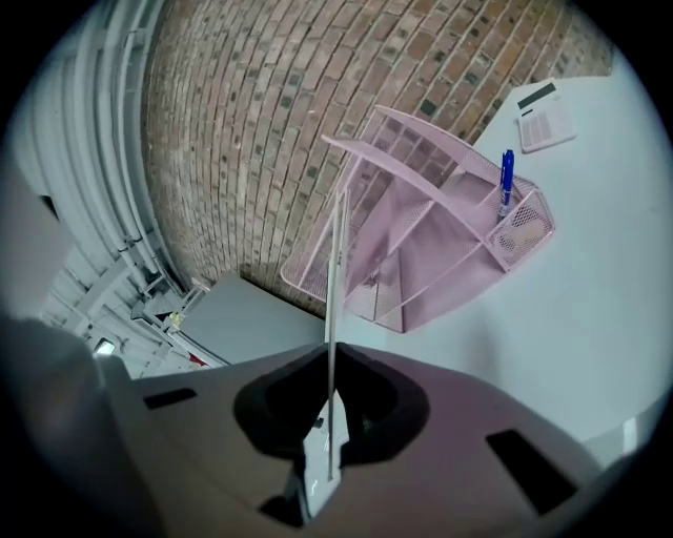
Verify: the spot at (215, 345) has smaller depth from the camera than the spot at (291, 140). Return a boolean.
Answer: false
What's nearer the camera in this picture, the spot at (291, 214) or the spot at (252, 289)? Reply in plain English.
Answer: The spot at (291, 214) is closest.
Looking at this photo, is the spot at (235, 149) or the spot at (466, 266) farther from where the picture was taken? Reply in plain English.
Answer: The spot at (235, 149) is farther.
How far does the spot at (288, 324) lie from the point of view of this shot? Reply in plain English.
Answer: The camera is 35.3 inches from the spot at (288, 324).
What's the spatial distance between the spot at (252, 289) and the spot at (291, 140)? Reply in plain English.
Answer: Straight line: 33.8 inches.
